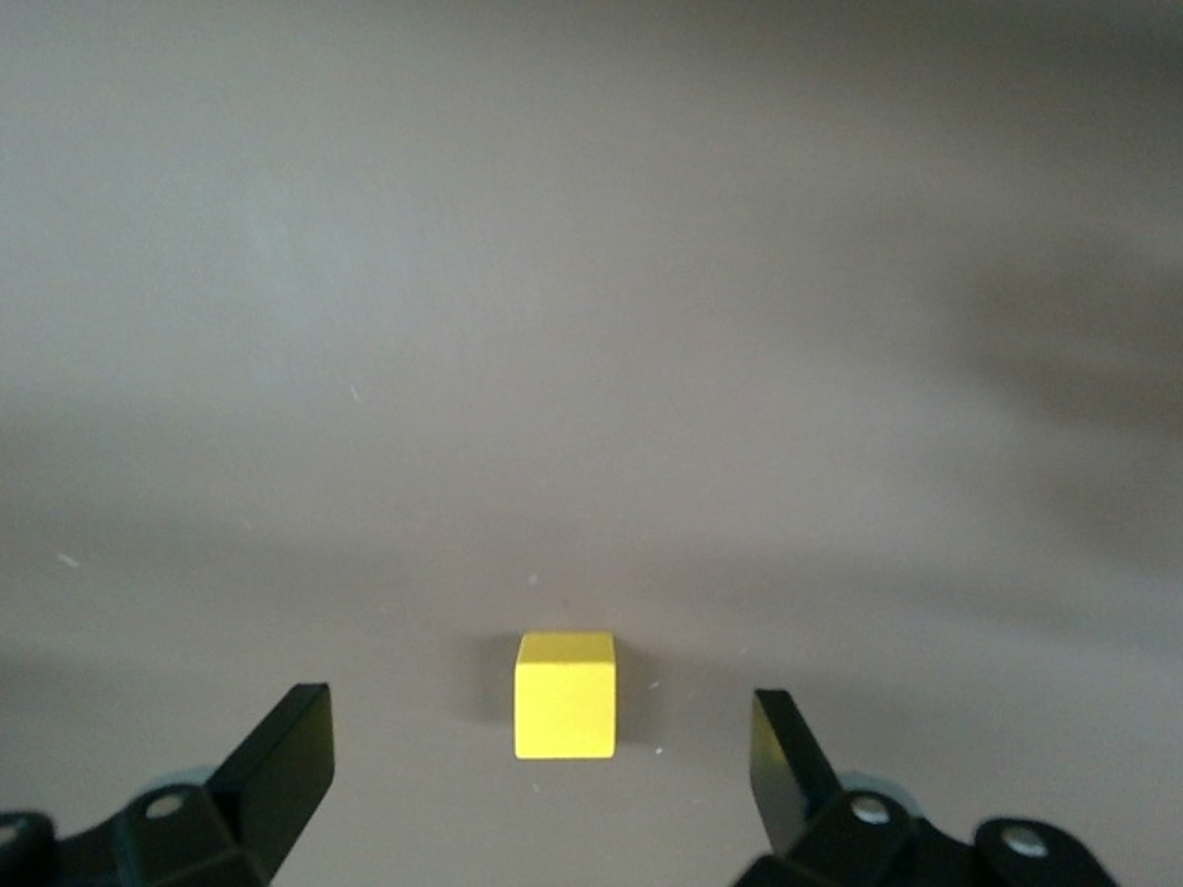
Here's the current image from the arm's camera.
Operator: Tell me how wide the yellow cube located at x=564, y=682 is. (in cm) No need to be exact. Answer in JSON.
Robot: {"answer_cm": 5}
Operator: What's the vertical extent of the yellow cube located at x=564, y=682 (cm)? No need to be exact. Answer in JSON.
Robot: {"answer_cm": 5}
